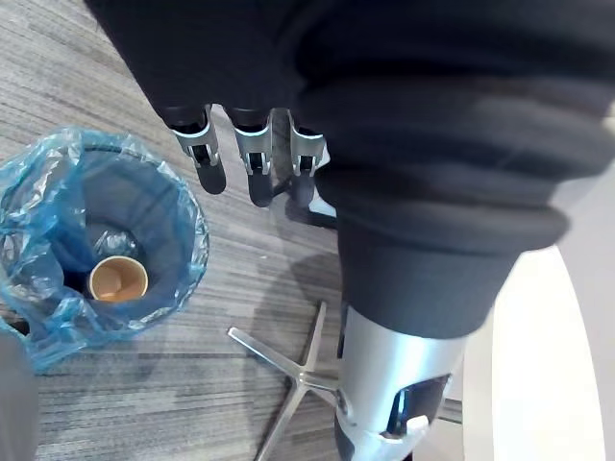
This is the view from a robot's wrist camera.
The spot at pixel <528, 227> closer than 1 inch to the lens? Write 1 for yes and 0 for no.
0
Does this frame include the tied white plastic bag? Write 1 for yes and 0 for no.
0
How far would I have to move to get from the spot at pixel <375, 231> to the spot at pixel <6, 399> in a straight line (inches)? Round it. Write numbers in words.
Eleven inches
Point to a blue bag. If it isn't there, say 'skip'.
<38, 287>
